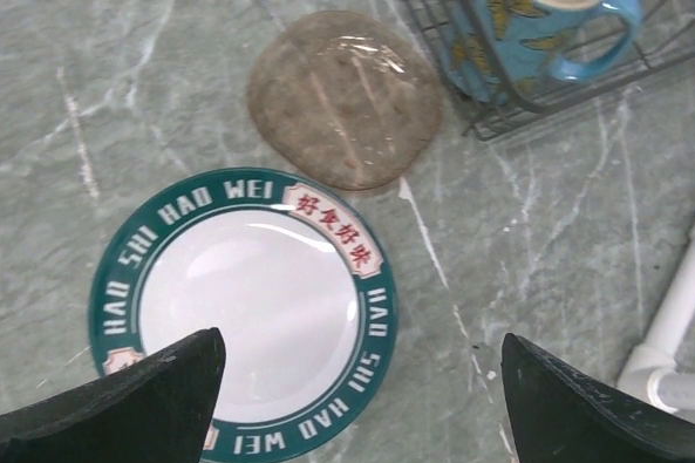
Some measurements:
Turning the camera which way, left or right, would succeed in moving the mug toward the centre of the frame?
right

Would a small pan to the right move the mug closer to the edge of the picture?
no

